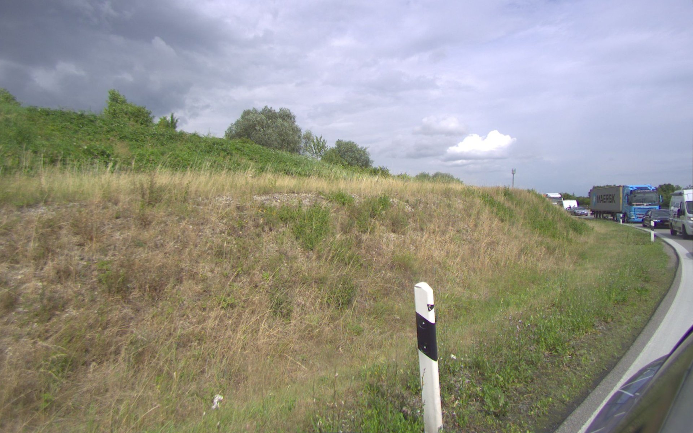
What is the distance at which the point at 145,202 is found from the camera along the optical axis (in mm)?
6339

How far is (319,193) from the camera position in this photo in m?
9.44

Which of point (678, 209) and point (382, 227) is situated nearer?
point (382, 227)

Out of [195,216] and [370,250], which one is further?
[370,250]

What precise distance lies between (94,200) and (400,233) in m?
6.48

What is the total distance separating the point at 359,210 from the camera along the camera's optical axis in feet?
29.2

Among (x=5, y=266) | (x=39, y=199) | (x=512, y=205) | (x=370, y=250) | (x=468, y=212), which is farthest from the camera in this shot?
(x=512, y=205)

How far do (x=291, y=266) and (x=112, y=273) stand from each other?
268cm

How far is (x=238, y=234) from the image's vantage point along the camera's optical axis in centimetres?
658

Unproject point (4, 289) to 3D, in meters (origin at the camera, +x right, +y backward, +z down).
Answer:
(-3.89, -4.13, 0.85)

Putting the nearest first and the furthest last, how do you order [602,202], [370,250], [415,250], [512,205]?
[370,250] < [415,250] < [512,205] < [602,202]

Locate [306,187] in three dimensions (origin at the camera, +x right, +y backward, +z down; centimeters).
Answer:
(-96, -987, -67)

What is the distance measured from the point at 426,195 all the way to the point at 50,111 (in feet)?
60.3

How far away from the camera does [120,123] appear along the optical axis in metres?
19.7

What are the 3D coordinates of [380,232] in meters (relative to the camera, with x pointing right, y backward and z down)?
(0.94, -8.69, 0.47)

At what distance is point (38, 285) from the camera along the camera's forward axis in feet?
14.1

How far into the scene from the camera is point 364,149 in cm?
7717

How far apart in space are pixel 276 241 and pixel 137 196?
260 cm

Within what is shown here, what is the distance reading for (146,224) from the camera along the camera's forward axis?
5.93 metres

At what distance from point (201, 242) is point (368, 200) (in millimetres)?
4863

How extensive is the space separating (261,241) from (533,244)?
10999 millimetres

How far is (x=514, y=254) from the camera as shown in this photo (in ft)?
36.7

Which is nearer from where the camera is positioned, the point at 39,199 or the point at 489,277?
the point at 39,199
